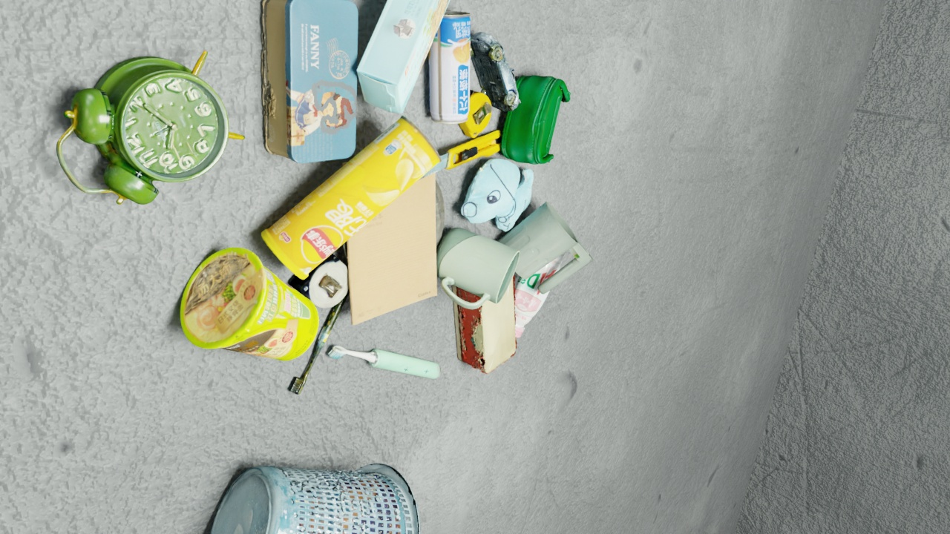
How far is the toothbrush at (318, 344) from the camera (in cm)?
89.1
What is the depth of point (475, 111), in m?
0.939
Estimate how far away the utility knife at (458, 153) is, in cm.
94.9
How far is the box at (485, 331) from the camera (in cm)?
109.2
